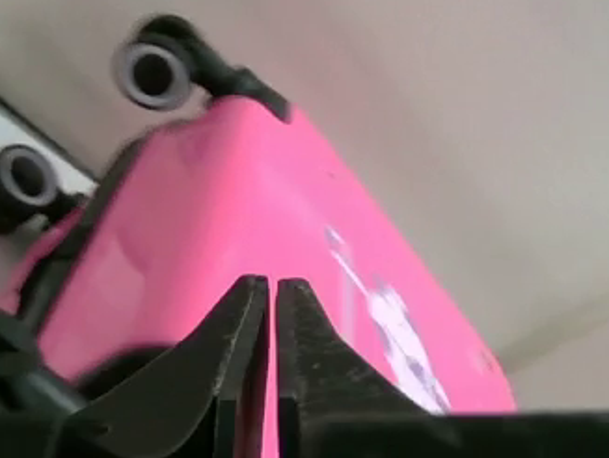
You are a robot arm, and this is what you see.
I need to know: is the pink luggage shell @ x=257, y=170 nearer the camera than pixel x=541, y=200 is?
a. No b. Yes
b. Yes

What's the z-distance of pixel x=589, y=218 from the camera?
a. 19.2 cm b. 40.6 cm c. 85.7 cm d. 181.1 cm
c. 85.7 cm

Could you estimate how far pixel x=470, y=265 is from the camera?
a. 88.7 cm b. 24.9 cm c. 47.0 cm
a. 88.7 cm

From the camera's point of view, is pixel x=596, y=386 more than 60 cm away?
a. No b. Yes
b. Yes

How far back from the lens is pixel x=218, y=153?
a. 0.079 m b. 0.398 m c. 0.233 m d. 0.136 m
b. 0.398 m

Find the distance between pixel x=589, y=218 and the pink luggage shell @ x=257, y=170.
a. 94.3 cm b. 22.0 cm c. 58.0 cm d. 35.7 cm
c. 58.0 cm

